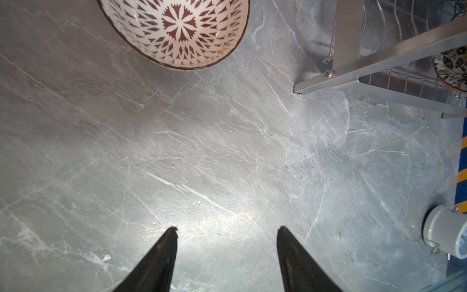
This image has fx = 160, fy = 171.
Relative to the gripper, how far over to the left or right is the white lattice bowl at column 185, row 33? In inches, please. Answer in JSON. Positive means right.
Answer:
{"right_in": -1.7}
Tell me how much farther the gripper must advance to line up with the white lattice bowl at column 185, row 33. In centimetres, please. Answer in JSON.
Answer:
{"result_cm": 13.5}
